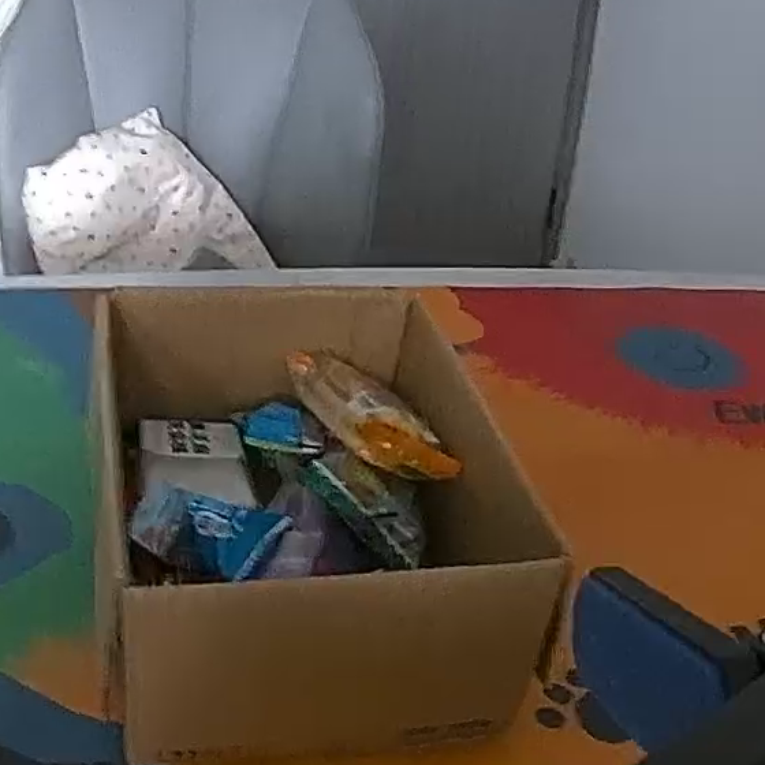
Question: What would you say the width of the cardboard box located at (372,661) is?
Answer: 0.165 m

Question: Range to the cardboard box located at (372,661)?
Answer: 0.339 m

